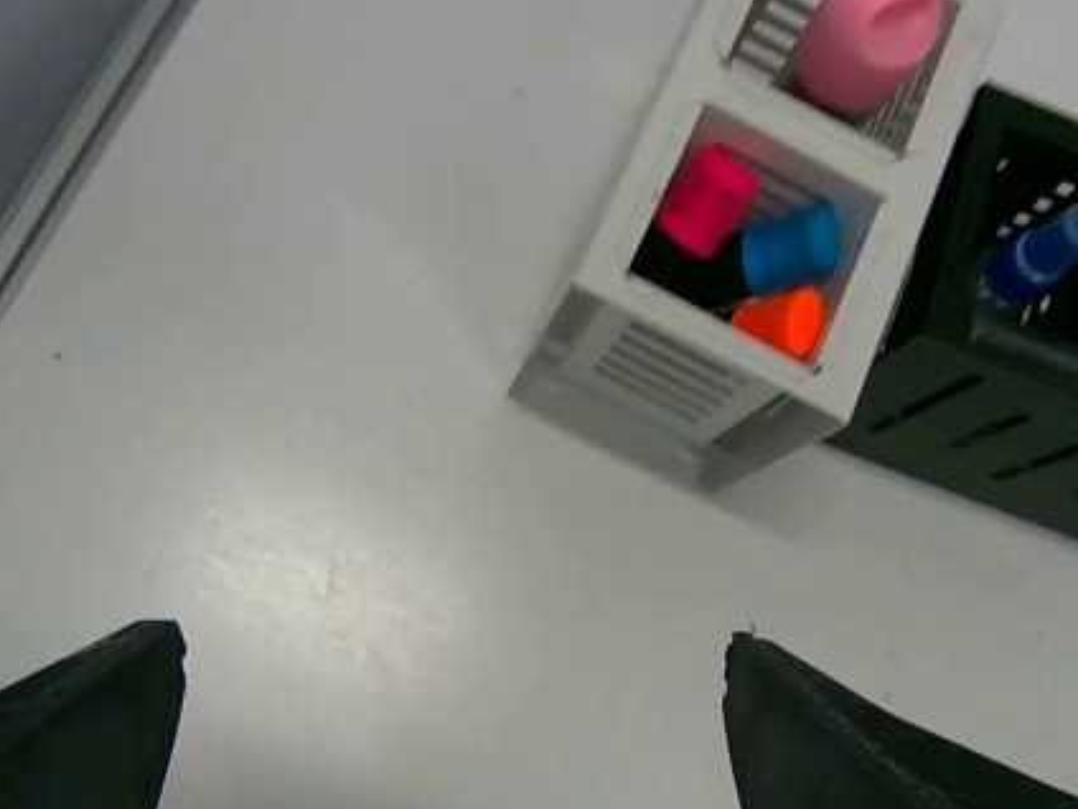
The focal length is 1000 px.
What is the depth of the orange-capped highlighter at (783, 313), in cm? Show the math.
True size ≈ 2.5 cm
Edge pixels: (759, 301), (823, 333)
Size in pixels = √((823 − 759)² + (333 − 301)²) = 72 px
Depth = focal length × true size / size in pixels = 1000 × 2.5 / 72 = 34.7 cm
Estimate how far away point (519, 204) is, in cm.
47.4
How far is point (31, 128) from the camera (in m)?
0.468
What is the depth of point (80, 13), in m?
0.466
